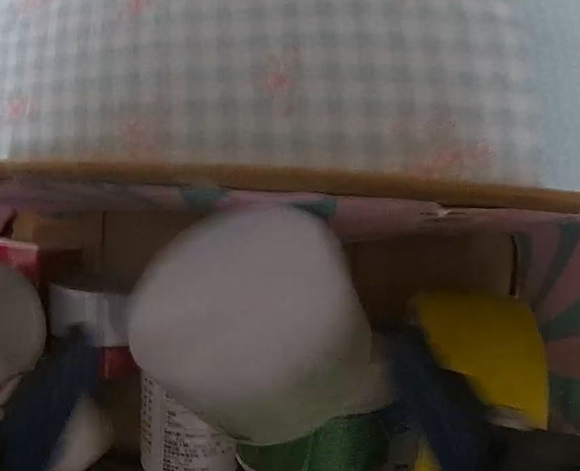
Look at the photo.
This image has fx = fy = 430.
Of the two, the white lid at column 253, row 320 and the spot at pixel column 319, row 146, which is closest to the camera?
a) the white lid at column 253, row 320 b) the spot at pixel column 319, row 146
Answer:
a
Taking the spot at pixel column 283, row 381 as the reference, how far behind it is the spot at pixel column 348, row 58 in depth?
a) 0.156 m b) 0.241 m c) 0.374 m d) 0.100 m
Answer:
d
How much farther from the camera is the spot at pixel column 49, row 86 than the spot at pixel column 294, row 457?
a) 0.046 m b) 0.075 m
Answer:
b
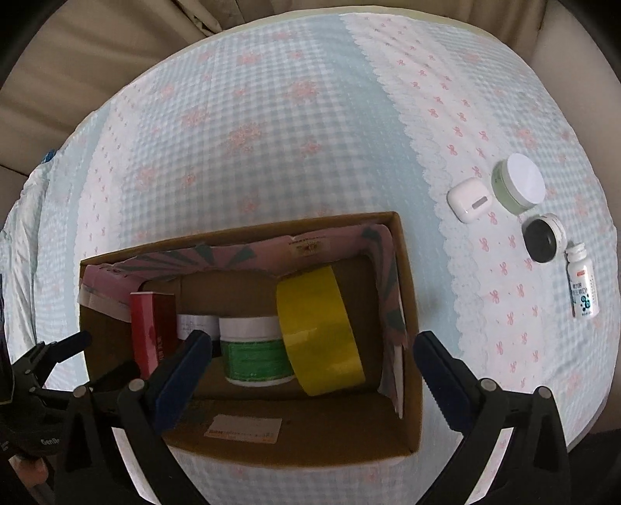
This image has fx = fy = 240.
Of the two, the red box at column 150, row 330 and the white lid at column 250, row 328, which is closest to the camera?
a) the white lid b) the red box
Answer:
a
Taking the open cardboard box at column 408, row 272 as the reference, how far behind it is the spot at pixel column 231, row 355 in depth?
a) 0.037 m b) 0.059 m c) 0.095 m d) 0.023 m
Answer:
a
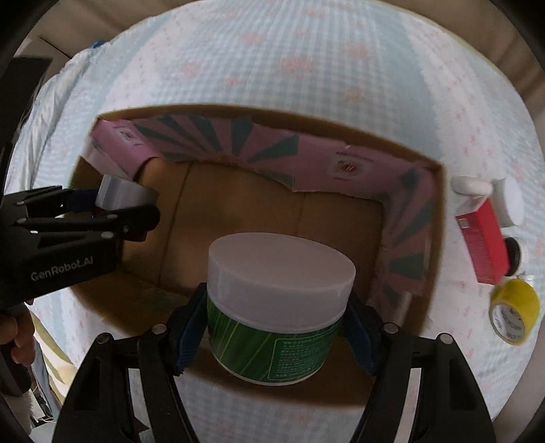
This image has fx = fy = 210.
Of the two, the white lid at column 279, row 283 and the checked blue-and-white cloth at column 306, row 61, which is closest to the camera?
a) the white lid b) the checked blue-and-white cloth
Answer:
a
